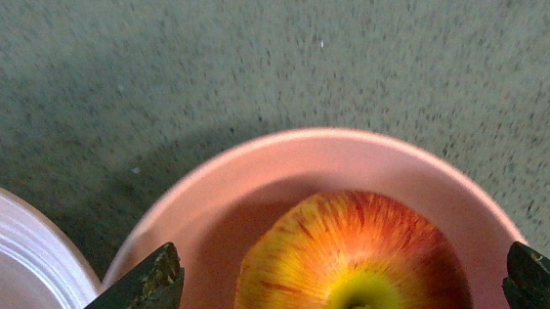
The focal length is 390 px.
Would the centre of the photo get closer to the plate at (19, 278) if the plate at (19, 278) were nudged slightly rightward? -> yes
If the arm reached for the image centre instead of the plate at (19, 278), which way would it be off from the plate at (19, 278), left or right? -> right
